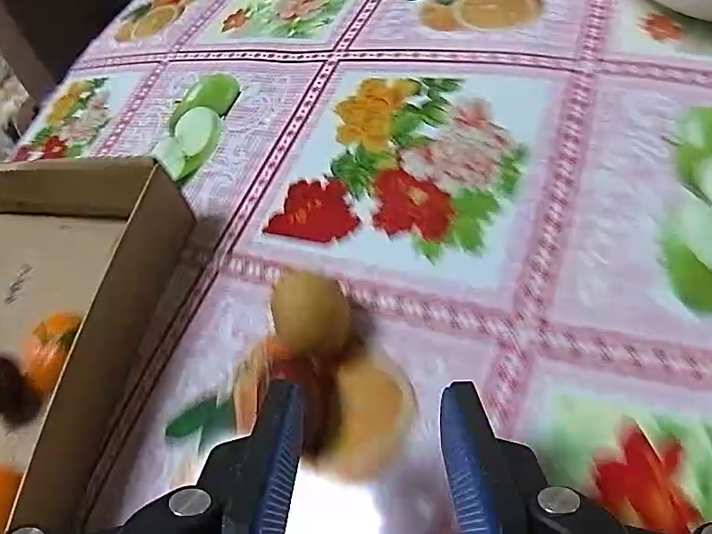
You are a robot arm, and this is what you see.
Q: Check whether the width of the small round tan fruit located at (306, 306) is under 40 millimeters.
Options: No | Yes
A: Yes
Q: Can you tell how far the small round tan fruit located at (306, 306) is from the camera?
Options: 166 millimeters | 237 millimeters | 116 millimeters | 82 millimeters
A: 166 millimeters
